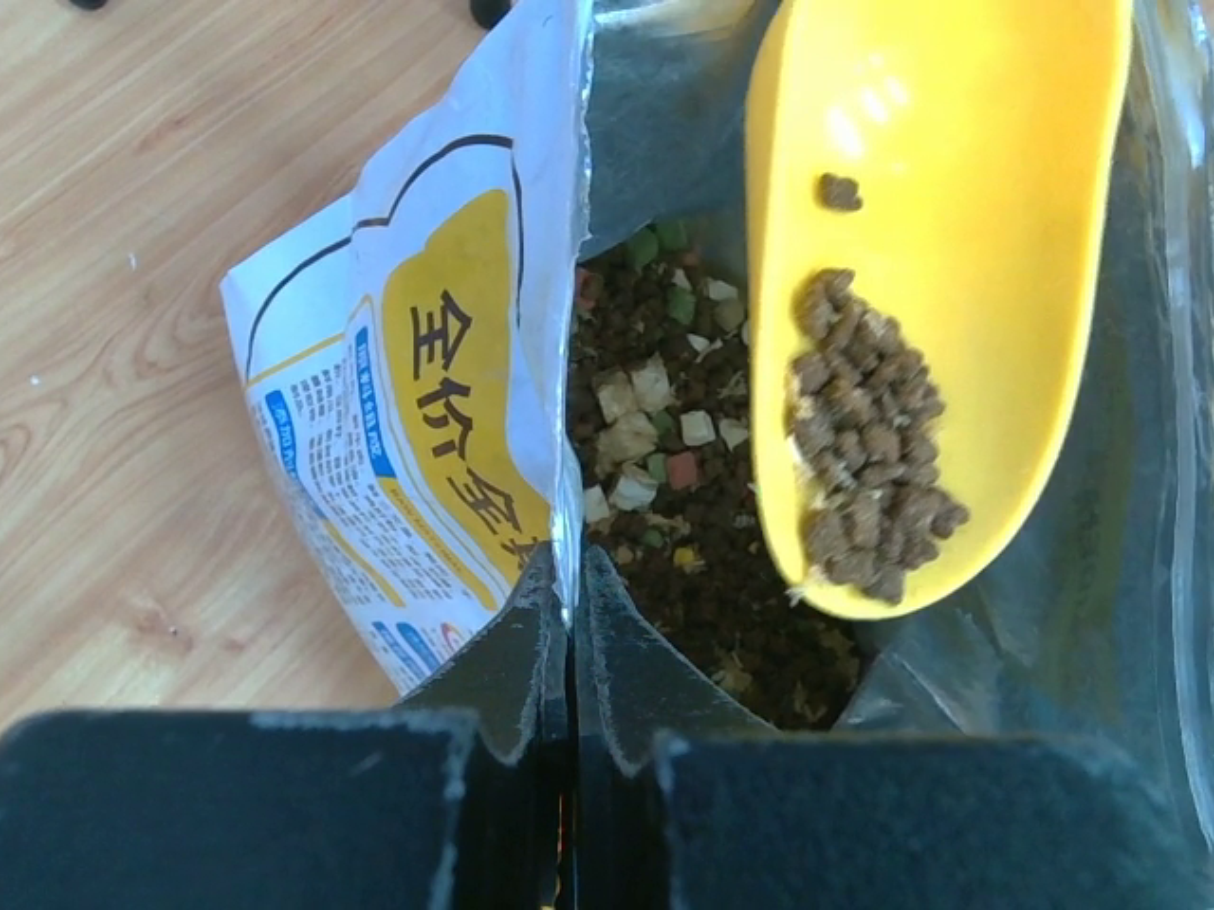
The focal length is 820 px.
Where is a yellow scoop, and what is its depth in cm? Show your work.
Position in the image: (953, 103)
Endpoints: (754, 309), (1089, 309)
Span in the image = 1089 - 754 = 335 px
Real span ≈ 5.6 cm
Depth = focal length × real span / span in the image = 820 × 5.6 / 335 = 13.7 cm
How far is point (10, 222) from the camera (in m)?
0.337
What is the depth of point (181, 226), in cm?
35.5
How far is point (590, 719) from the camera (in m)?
0.076
